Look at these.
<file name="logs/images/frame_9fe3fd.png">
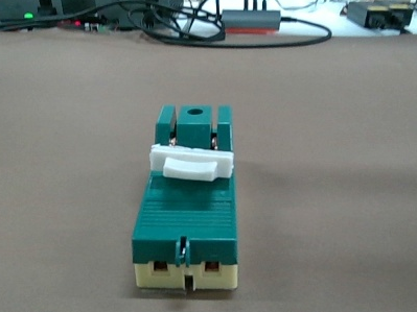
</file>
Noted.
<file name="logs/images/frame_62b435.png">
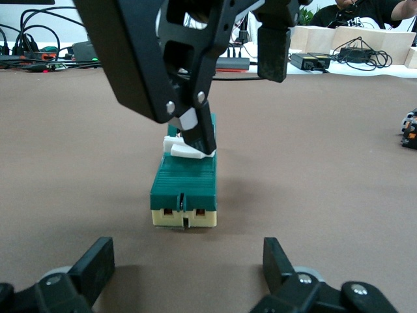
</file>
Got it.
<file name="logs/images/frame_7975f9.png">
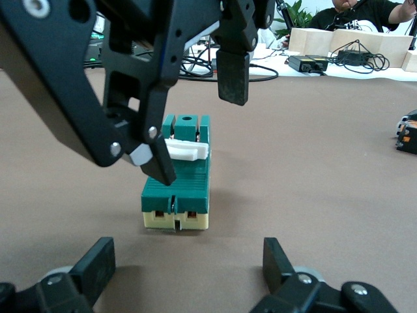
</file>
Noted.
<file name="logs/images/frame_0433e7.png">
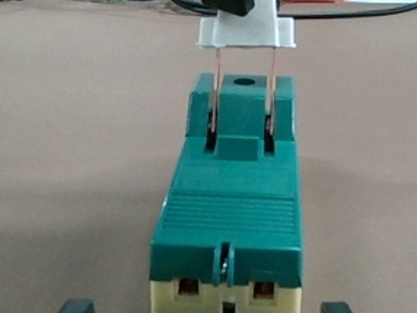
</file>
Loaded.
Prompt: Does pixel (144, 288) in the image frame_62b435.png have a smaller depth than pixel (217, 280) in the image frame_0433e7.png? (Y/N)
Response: Y.

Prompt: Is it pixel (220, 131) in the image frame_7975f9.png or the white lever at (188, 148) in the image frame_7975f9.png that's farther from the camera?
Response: Pixel (220, 131) in the image frame_7975f9.png.

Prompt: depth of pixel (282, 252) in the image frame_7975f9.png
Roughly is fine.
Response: Approximately 5 inches.

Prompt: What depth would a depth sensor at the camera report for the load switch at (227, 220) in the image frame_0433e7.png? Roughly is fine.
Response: Approximately 7 inches.

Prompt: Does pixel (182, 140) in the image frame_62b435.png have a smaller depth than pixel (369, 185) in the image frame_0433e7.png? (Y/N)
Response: Y.

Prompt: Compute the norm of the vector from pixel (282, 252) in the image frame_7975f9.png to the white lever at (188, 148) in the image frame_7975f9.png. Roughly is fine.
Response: Approximately 4 inches.

